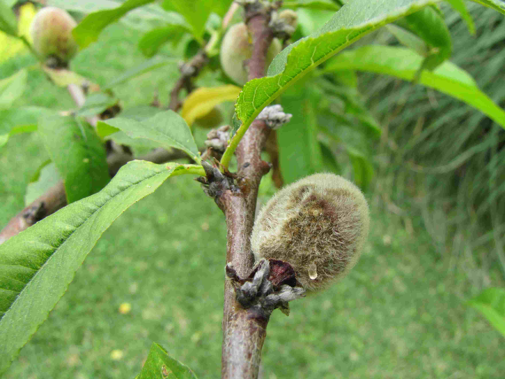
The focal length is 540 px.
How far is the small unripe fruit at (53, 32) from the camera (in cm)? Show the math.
Endpoints: (59, 8), (60, 64)
Physical size ≈ 2.3 cm
Size in the image = √((60 − 59)² + (64 − 8)²) = 56 px
Distance from the camera = focal length × physical size ÷ size in the image = 540 × 2.3 ÷ 56 = 22.2 cm
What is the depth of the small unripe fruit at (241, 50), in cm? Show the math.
Endpoints: (276, 38), (238, 85)
Physical size ≈ 2.1 cm
Size in the image = √((276 − 238)² + (85 − 38)²) = 60 px
Distance from the camera = focal length × physical size ÷ size in the image = 540 × 2.1 ÷ 60 = 18.9 cm
